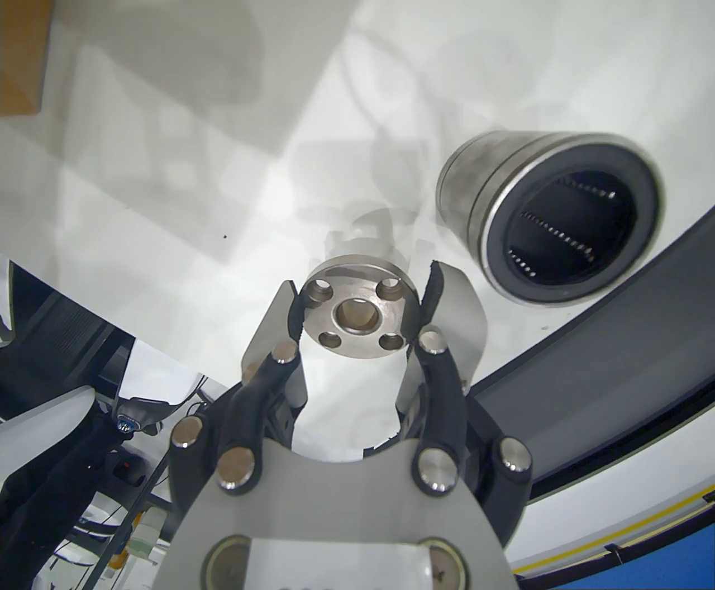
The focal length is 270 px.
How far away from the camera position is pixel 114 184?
0.153 metres

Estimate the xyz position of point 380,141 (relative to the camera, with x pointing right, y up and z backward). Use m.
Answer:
(0.016, 0.070, -0.127)

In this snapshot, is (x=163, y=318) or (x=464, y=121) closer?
(x=464, y=121)

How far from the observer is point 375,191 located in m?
0.139

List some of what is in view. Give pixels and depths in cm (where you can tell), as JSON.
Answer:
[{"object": "steel linear bearing", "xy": [549, 215]}, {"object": "round metal flange", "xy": [357, 318], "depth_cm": 12.3}]

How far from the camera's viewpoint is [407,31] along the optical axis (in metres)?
0.105

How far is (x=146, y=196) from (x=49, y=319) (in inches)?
26.71

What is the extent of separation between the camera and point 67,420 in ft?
1.772

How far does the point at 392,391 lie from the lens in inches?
8.35

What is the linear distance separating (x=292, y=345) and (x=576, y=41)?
0.548ft

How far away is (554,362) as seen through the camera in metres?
0.420

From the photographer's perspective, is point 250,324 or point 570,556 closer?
point 250,324

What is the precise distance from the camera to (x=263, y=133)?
13.1cm

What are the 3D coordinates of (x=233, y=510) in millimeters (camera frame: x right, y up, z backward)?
(-23, -46, -53)

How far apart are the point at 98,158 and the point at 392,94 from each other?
0.167 meters

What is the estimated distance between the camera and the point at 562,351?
409 mm

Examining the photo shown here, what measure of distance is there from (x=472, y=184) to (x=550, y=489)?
80.5cm

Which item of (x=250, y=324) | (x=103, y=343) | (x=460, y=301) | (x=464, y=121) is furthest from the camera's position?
(x=103, y=343)
